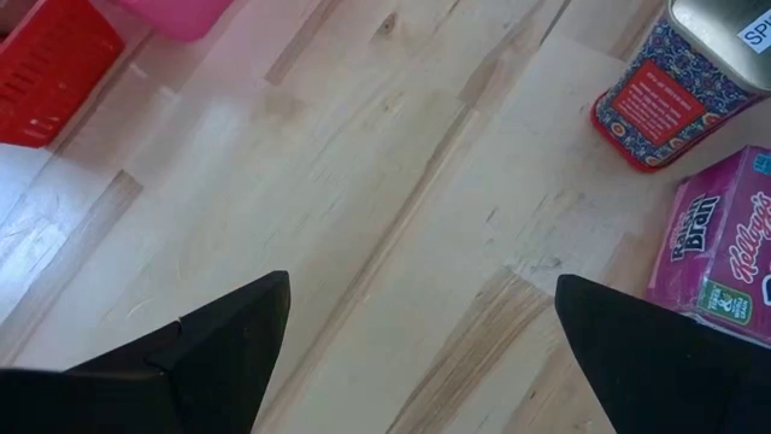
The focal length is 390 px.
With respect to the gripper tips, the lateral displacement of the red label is 9.8 centimetres right.
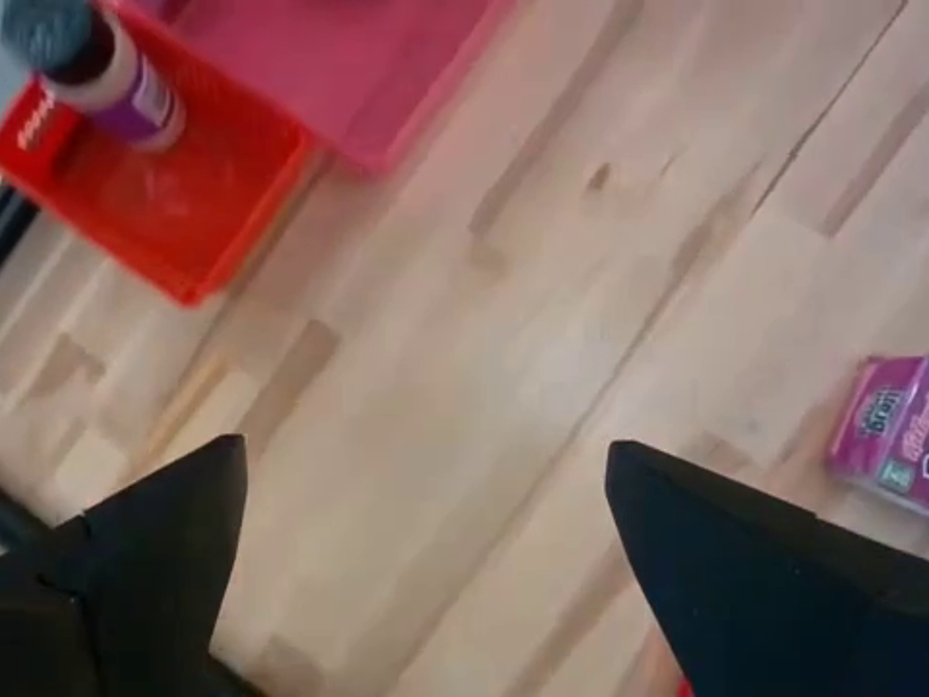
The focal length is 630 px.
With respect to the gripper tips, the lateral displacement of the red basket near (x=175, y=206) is 13.3 centimetres left.
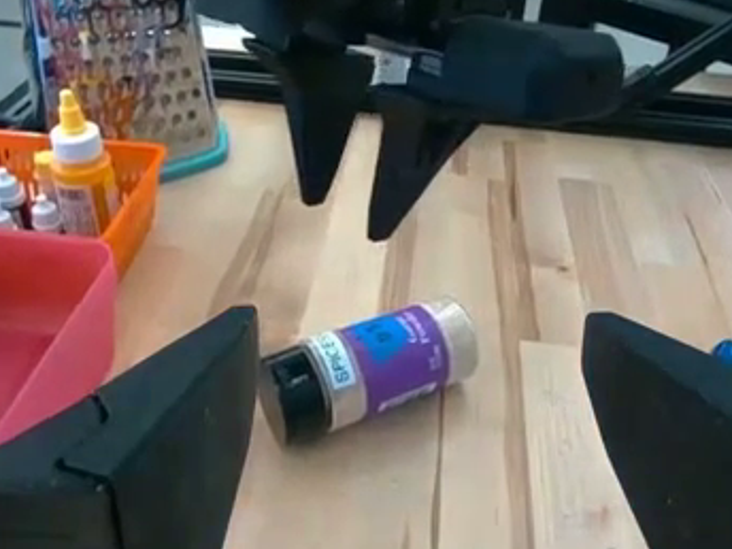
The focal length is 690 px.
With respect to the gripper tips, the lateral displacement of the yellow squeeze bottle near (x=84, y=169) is 17.4 centimetres left.
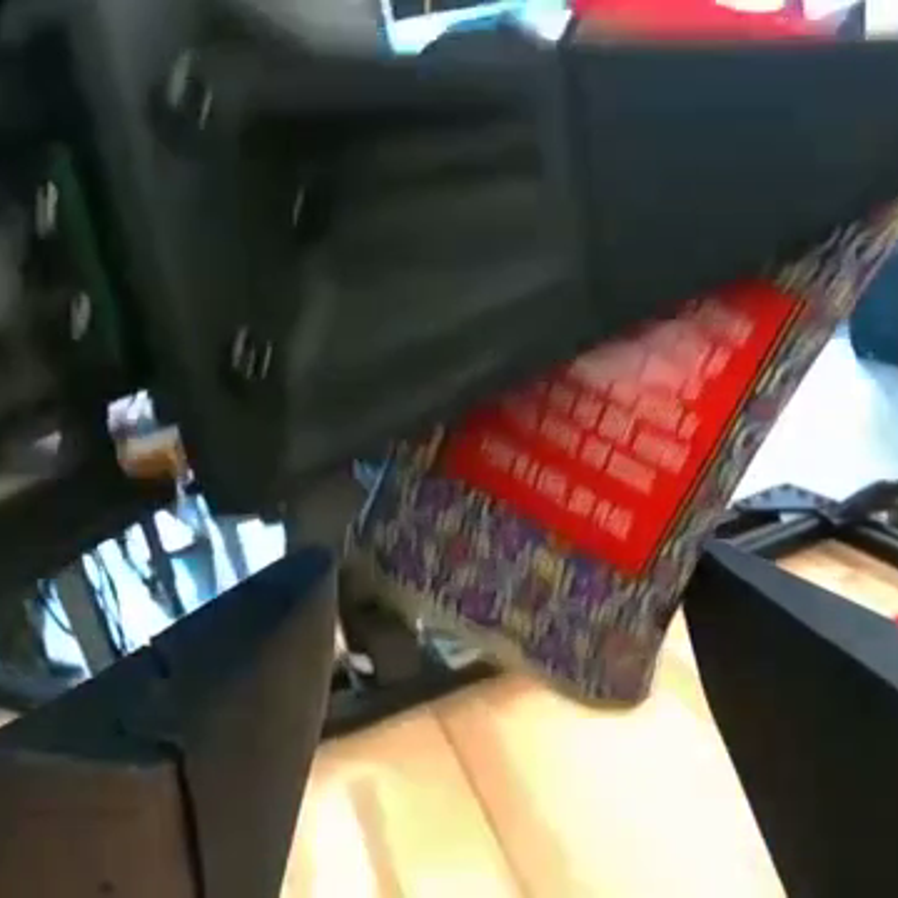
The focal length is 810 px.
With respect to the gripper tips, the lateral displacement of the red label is 0.4 centimetres right.
